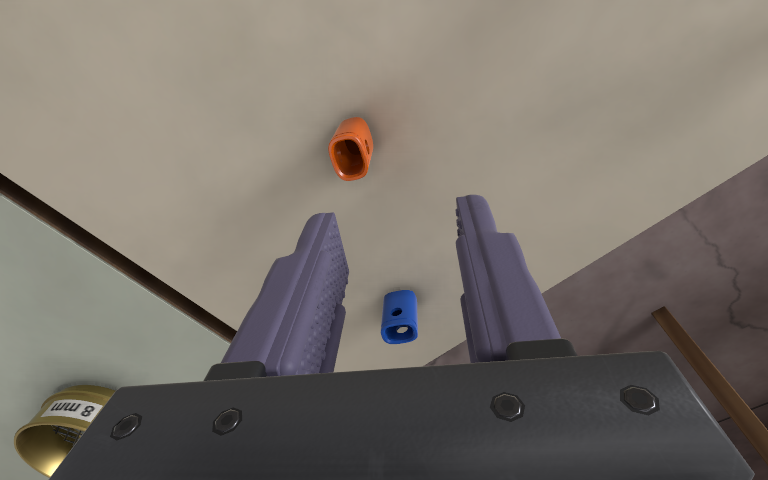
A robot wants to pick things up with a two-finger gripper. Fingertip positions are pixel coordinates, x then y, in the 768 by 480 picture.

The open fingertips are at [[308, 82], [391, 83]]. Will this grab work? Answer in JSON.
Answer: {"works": false, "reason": "misses"}

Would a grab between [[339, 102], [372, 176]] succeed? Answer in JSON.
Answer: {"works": true}

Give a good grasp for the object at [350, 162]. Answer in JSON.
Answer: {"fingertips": [[320, 149], [390, 133]]}

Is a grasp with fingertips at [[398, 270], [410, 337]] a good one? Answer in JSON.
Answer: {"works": true}

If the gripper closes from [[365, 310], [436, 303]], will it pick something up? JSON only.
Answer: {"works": true}

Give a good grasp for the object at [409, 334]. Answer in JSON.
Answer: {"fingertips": [[365, 308], [436, 304]]}

